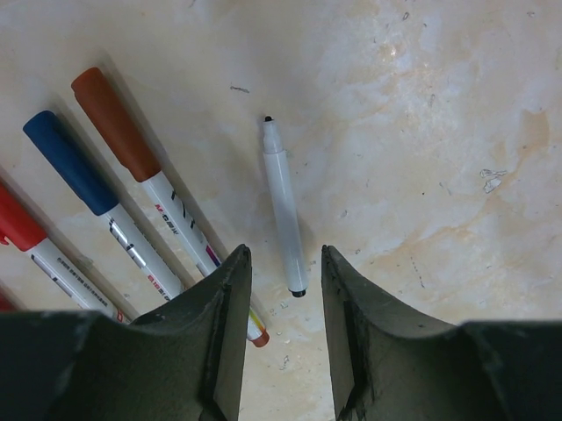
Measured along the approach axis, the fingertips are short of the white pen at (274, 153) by 2.7 cm.
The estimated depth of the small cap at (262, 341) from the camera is 17.1 cm.
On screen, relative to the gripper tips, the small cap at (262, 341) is lower.
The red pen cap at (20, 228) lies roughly 11.0 cm from the fingertips.
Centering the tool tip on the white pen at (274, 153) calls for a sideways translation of 0.6 cm to the left.
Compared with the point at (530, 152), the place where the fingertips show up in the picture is lower.
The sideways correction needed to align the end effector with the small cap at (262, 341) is 1.2 cm to the left.
